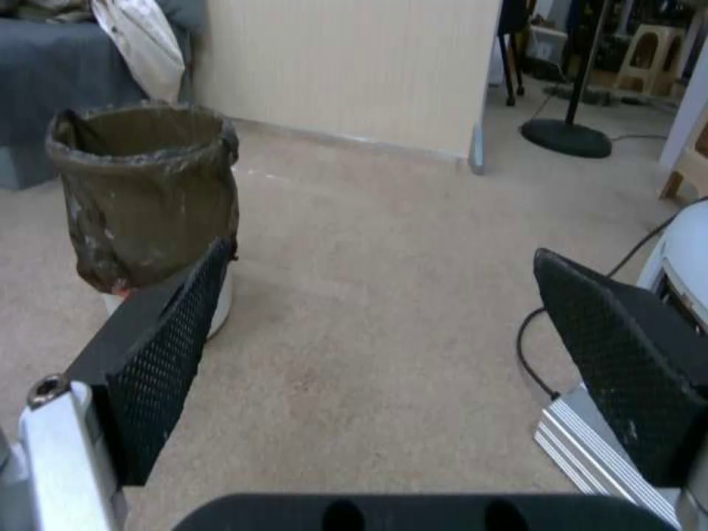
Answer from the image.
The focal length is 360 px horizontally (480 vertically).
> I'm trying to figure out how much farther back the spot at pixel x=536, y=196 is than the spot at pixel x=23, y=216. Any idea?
By about 0.36 metres.
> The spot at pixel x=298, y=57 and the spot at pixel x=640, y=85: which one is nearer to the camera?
It's the spot at pixel x=298, y=57.
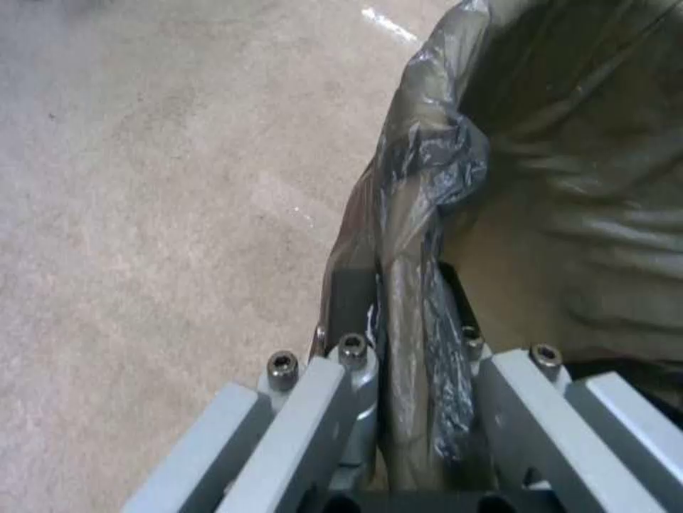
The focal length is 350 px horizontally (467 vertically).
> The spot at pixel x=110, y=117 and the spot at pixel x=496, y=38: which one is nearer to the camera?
It's the spot at pixel x=496, y=38.
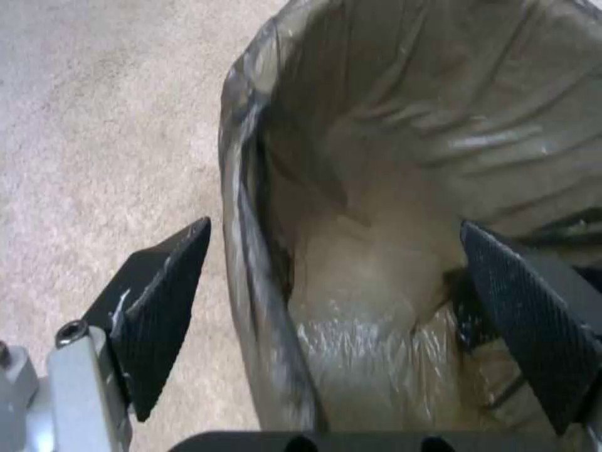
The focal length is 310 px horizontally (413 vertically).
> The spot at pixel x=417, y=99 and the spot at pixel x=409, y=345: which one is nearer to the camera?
It's the spot at pixel x=417, y=99.
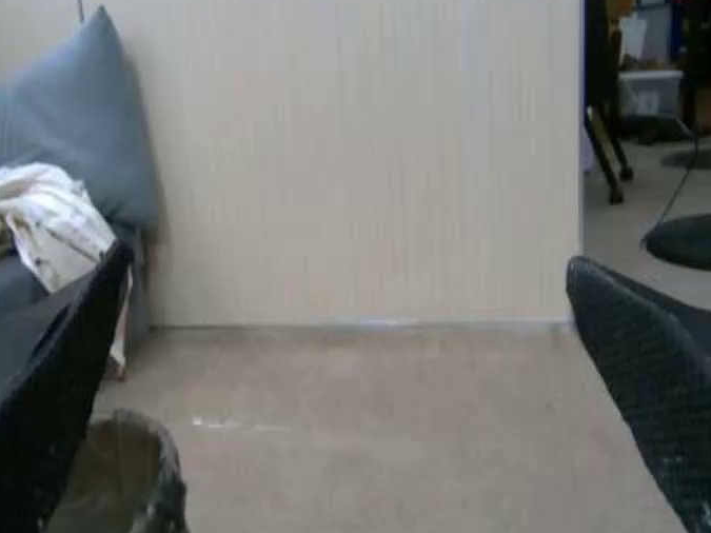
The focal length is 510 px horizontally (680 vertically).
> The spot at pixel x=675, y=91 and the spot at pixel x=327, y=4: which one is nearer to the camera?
It's the spot at pixel x=327, y=4.
